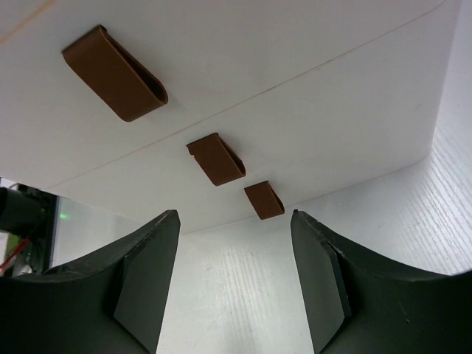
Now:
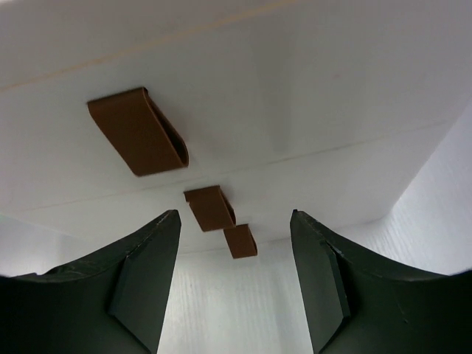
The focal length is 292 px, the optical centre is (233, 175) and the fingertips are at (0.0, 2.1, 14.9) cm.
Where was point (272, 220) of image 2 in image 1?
[296, 174]
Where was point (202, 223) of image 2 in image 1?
[212, 178]
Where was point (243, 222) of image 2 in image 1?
[261, 178]
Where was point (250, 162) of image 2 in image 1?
[235, 98]
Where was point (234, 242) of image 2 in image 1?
[257, 202]
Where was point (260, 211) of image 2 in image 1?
[274, 163]
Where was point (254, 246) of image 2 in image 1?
[279, 205]
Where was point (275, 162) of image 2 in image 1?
[260, 95]
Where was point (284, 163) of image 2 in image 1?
[270, 94]
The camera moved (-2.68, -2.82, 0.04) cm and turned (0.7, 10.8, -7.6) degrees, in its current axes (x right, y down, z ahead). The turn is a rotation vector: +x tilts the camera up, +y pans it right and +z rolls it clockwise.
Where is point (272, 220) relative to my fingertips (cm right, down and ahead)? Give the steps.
In image 1: (296, 174)
Lens distortion: small
Without the rotation = (296, 174) rotated by (-0.7, -10.8, 7.6) degrees = (240, 182)
Shift in y = 182 - 220 = -38 px
Pixels from centre = 182 - 175 = 7 px
Depth = (focal length × move down - pixels from centre × move ahead) / shift = (292 × (-2.82) - 7 × 0.04) / (-38) = (-823.44 - 0.28) / (-38) = -823.72 / (-38) = 21.7 cm
Right of the camera = (x - centre x) × depth / focal length = (272 - 233) × 21.7 / 292 = 2.9 cm
Down from the camera = (y - centre y) × depth / focal length = (220 - 175) × 21.7 / 292 = 3.3 cm
From the fingertips = (right, down, depth) - fingertips = (2.9, 3.3, 21.7) - (0.0, 2.1, 14.9) = (2.9, 1.2, 6.8) cm
Between the fingers? no
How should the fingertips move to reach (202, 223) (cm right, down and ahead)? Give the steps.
In image 1: (212, 178)
Lens distortion: small
Without the rotation = (212, 178) rotated by (-0.7, -10.8, 7.6) degrees = (155, 175)
Shift in y = 175 - 223 = -48 px
Pixels from centre = 175 - 175 = 0 px
Depth = (focal length × move down - pixels from centre × move ahead) / shift = (292 × (-2.82) - 0 × 0.04) / (-48) = (-823.44 - 0) / (-48) = -823.44 / (-48) = 17.2 cm
Right of the camera = (x - centre x) × depth / focal length = (202 - 233) × 17.2 / 292 = -1.8 cm
Down from the camera = (y - centre y) × depth / focal length = (223 - 175) × 17.2 / 292 = 2.8 cm
From the fingertips = (right, down, depth) - fingertips = (-1.8, 2.8, 17.2) - (0.0, 2.1, 14.9) = (-1.8, 0.7, 2.3) cm
Between the fingers? no
